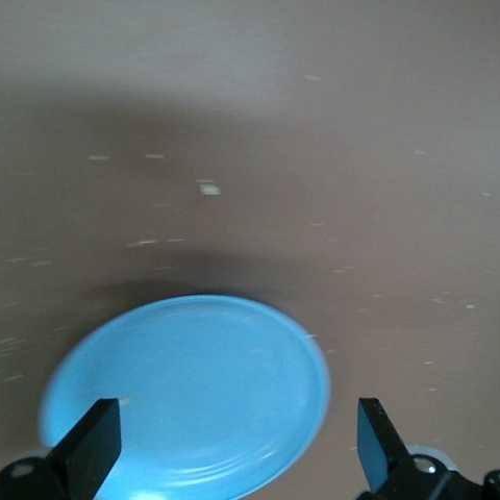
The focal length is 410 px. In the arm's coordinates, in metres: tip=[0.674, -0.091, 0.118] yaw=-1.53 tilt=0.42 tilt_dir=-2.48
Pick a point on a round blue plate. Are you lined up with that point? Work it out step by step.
Round blue plate: at (219, 380)
Going straight down, the gripper lands at: (203, 271)
Error right in the image ≈ 0.004 m
Error up in the image ≈ -0.090 m
Image right, in the arm's axes = (cos(yaw), sin(yaw)) = (cos(-1.53), sin(-1.53)) = (0.041, -0.999)
Image up, in the arm's axes = (-sin(yaw), cos(yaw)) = (0.999, 0.041)
Move = error right * image right + error up * image up = 0.004 * (0.041, -0.999) + (-0.090) * (0.999, 0.041) = (-0.090, -0.008) m
New position = tip + move = (0.674, -0.091) + (-0.090, -0.008) = (0.584, -0.099) m
Distance to move = sqrt((-0.090)^2 + (-0.008)^2) = 0.090 m
Lined up (within 0.02 m)? 0.090 >= 0.02, so no
